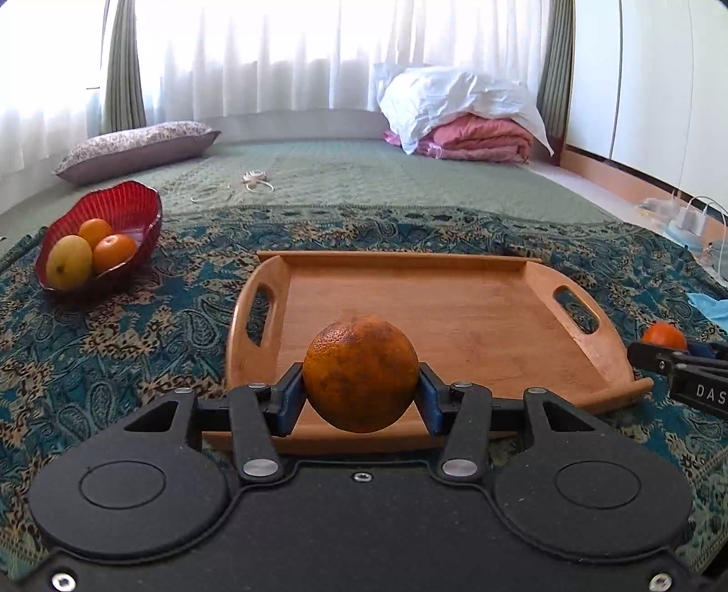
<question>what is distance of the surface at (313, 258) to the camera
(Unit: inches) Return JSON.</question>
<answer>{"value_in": 15.9}</answer>
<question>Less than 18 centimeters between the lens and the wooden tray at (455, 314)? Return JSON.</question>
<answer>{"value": false}</answer>
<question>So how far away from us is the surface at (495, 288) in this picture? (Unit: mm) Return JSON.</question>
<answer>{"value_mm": 392}</answer>
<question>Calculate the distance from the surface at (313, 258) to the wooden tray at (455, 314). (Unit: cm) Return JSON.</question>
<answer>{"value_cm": 17.7}</answer>
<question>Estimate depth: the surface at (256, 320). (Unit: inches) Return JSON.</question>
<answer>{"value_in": 12.6}</answer>
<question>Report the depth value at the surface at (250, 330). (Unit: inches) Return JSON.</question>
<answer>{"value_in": 12.1}</answer>
